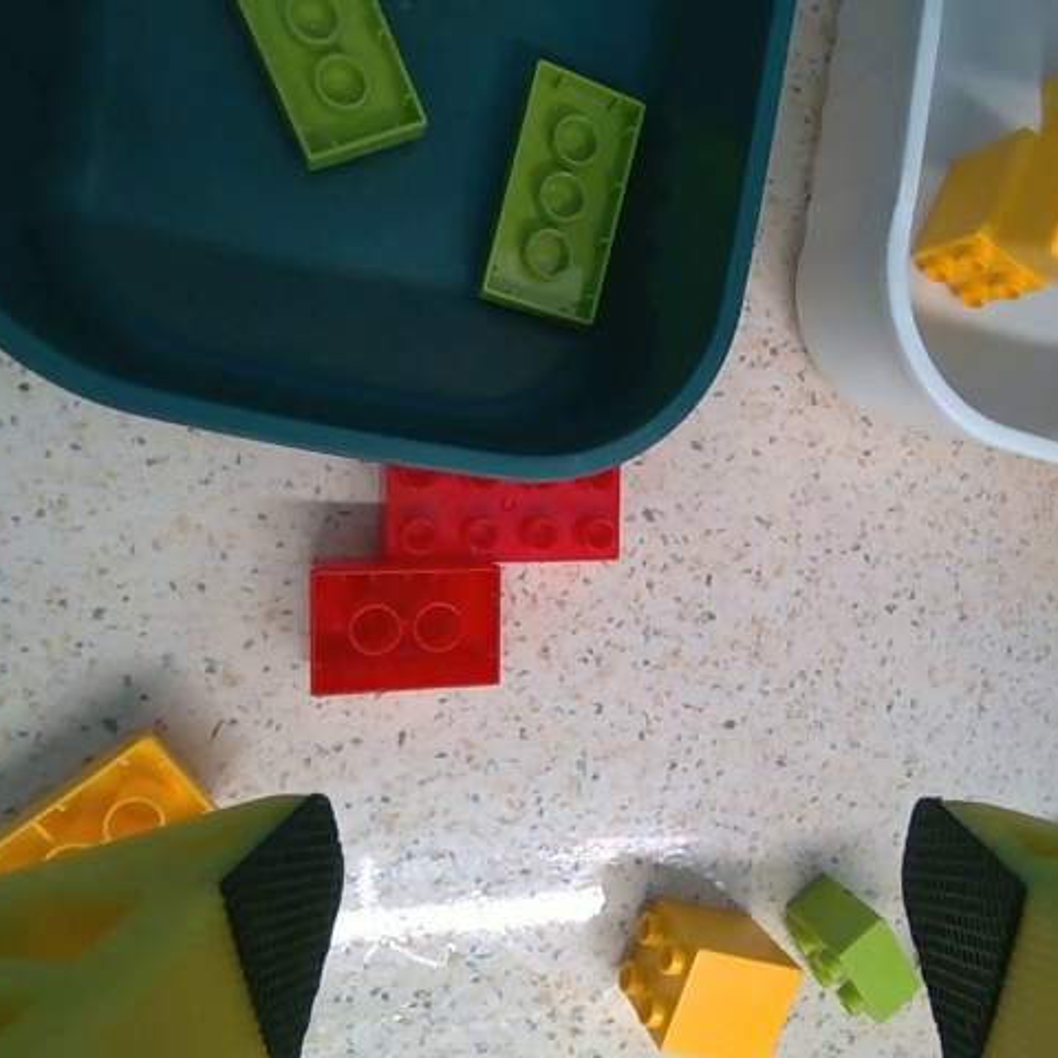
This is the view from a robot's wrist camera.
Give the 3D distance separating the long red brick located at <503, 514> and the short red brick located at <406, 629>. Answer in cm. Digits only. 3.9
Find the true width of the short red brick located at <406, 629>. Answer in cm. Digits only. 3.1
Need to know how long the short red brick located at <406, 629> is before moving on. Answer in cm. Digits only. 4.7
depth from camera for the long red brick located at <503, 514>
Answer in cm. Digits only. 22.8
